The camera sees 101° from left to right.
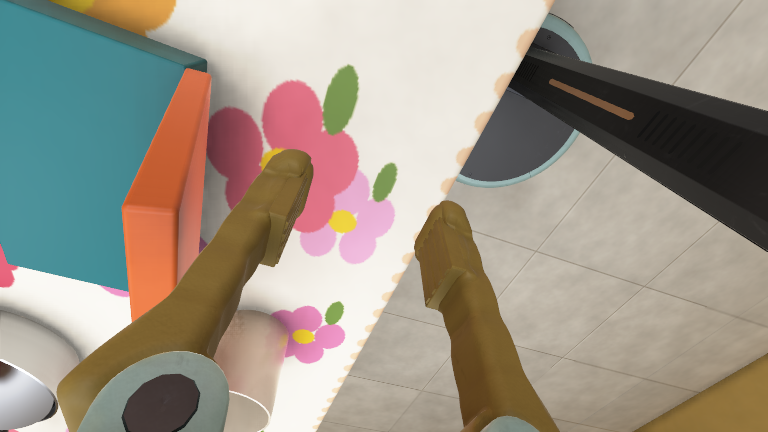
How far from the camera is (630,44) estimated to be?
2.857 ft

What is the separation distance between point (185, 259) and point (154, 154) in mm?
49

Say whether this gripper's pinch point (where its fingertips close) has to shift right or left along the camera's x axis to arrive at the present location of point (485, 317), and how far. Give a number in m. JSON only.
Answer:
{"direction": "right", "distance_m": 0.036}

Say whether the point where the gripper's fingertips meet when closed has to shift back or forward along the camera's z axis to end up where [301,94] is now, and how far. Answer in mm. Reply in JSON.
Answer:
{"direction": "forward", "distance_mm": 91}

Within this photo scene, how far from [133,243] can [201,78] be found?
12.7cm

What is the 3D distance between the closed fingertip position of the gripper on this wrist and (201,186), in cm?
13.4

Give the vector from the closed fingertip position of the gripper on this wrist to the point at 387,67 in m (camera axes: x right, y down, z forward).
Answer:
(0.009, -0.098, 0.081)

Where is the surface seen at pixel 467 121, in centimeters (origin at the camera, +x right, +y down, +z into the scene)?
(6.2, -7.0, 23.7)

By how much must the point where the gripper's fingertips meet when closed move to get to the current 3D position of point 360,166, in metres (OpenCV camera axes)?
(-0.012, -0.036, 0.121)

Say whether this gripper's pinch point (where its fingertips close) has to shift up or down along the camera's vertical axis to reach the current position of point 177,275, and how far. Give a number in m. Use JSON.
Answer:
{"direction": "down", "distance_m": 0.024}

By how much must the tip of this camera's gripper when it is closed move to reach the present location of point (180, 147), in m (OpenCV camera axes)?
(-0.071, -0.023, -0.014)

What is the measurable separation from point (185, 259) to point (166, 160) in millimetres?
48

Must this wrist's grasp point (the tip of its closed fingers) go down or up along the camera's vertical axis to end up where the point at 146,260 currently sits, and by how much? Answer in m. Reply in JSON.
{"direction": "down", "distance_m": 0.018}

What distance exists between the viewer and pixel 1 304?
0.347m

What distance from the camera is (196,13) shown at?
20.0cm

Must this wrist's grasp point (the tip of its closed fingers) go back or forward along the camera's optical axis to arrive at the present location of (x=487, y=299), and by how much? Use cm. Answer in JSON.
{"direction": "back", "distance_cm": 3.6}

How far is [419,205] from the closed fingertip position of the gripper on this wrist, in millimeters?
146

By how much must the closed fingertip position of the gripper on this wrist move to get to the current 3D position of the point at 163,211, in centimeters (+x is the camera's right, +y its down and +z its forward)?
(-5.8, 0.2, -4.2)

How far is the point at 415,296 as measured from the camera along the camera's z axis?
1.411 m

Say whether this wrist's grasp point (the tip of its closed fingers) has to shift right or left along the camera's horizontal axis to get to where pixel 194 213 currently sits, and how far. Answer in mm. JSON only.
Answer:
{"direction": "left", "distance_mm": 92}
